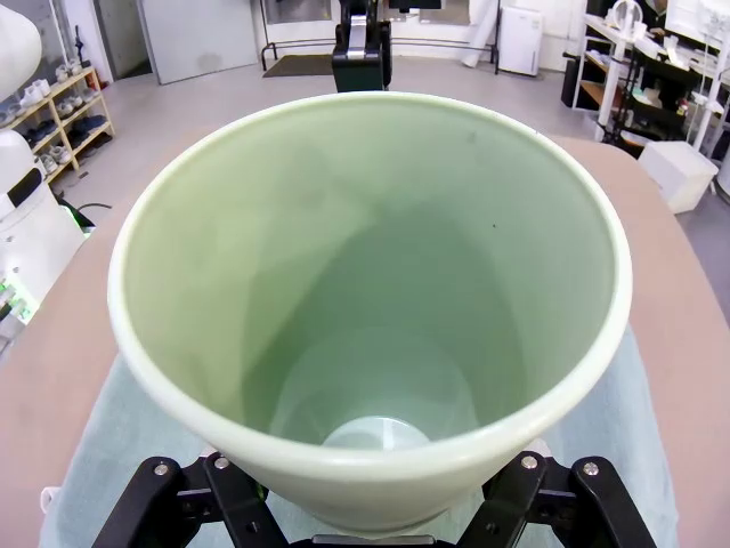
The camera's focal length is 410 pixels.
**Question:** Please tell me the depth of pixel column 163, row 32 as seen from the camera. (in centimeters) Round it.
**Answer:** It's 303 cm away.

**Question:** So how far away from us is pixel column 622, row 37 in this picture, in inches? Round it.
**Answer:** It's 68 in away.

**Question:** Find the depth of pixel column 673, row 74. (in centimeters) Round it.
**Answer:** About 157 cm.

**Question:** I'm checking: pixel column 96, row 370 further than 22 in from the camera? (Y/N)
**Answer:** N

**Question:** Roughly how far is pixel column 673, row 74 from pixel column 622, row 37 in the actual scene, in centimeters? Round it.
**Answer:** That's roughly 38 cm.

